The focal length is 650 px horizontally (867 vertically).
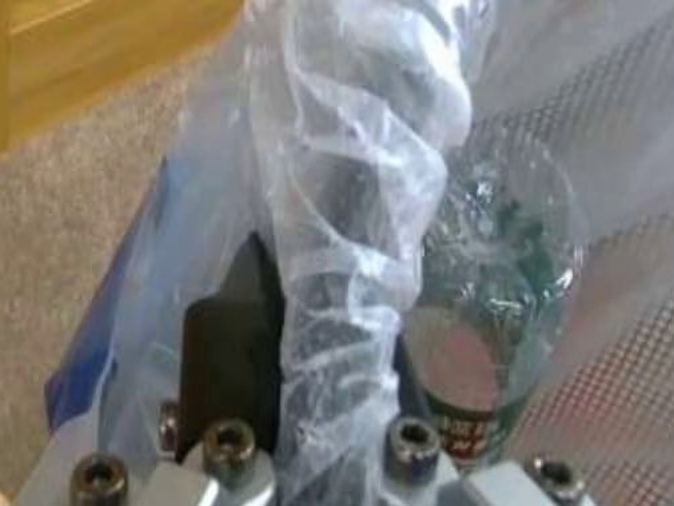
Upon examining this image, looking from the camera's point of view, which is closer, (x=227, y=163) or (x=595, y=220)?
(x=227, y=163)

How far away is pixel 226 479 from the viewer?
0.10 metres

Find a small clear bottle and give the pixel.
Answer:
(487, 302)

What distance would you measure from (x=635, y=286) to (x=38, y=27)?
416 millimetres

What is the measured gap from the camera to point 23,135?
1.681ft

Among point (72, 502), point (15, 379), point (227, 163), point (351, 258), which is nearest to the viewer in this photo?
point (72, 502)

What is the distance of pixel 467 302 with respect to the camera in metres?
0.21

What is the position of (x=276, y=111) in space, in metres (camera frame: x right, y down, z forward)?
(-0.012, -0.020, 0.121)

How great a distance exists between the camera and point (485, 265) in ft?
0.68

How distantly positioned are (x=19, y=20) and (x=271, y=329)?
1.397 feet

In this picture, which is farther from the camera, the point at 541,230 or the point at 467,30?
the point at 541,230

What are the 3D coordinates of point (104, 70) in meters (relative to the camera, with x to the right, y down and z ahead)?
(-0.203, -0.121, 0.550)

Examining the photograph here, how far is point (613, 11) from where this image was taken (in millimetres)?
164

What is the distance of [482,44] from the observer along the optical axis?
138 mm

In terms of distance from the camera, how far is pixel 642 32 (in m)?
0.17

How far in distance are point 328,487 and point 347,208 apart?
34 mm

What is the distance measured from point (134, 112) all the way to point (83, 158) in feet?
0.22

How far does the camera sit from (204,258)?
14.7 cm
